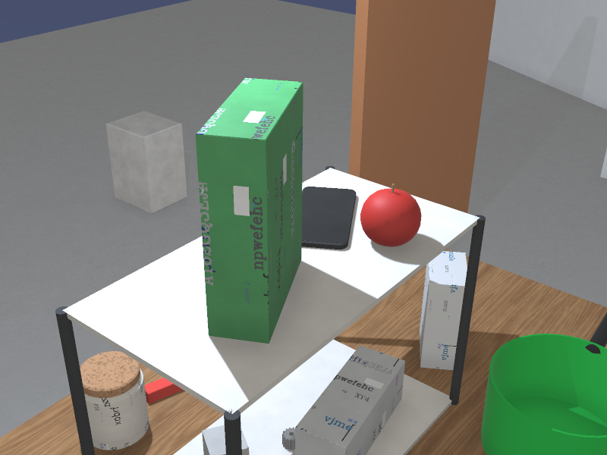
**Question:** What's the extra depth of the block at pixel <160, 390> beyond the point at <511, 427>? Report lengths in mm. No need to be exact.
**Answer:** 153mm

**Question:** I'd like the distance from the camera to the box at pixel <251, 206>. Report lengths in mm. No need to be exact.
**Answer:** 636mm

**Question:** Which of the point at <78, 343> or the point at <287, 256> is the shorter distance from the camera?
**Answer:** The point at <287, 256>

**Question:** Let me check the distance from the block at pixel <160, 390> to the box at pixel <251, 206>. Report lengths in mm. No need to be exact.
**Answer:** 531mm

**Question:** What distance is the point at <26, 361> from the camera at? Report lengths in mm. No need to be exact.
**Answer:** 2167mm

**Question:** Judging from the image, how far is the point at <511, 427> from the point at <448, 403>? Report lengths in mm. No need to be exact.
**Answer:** 159mm

